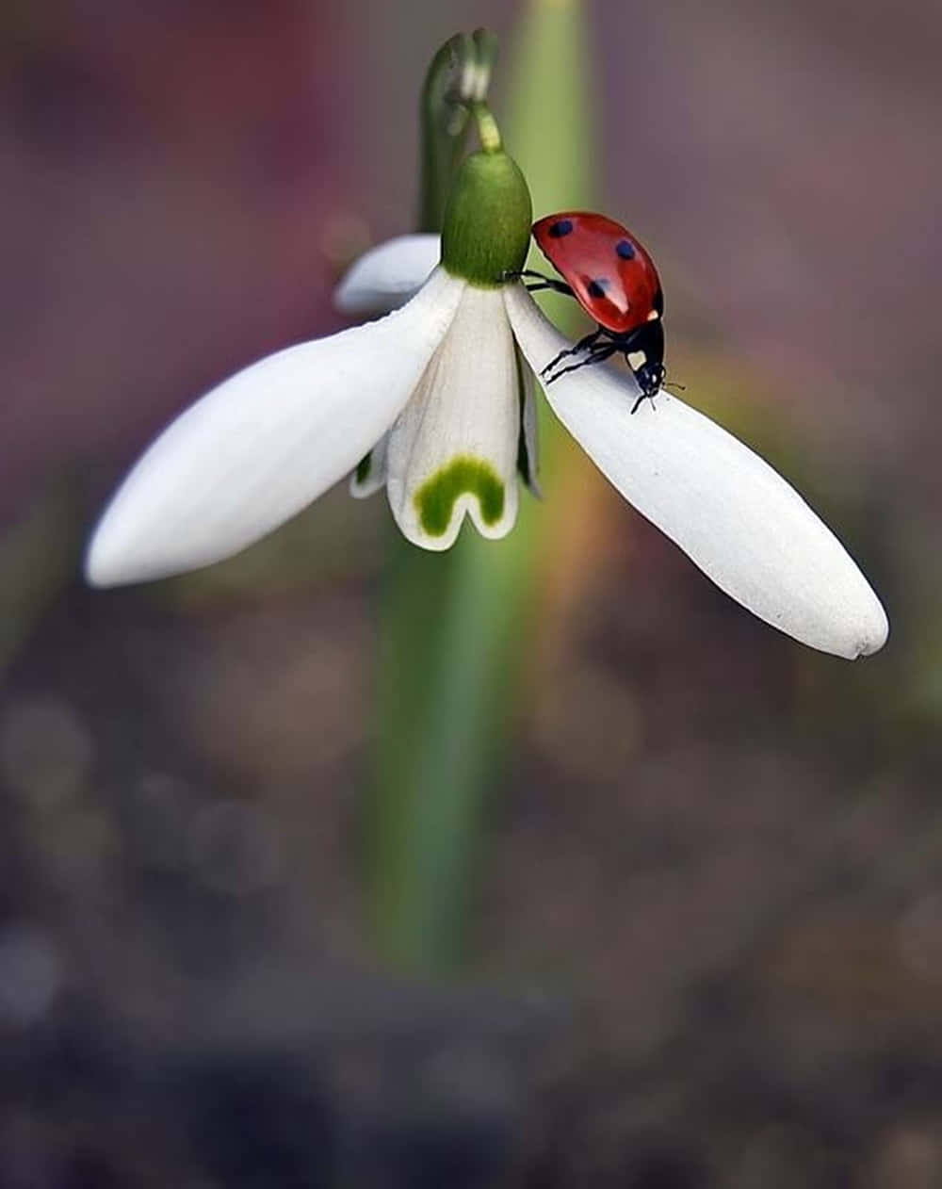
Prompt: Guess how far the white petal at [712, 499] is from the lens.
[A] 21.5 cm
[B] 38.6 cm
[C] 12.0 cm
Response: C

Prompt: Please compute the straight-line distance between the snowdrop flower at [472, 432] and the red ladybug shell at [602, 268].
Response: 0.9 cm

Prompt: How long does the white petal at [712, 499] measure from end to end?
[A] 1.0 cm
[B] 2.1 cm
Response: B

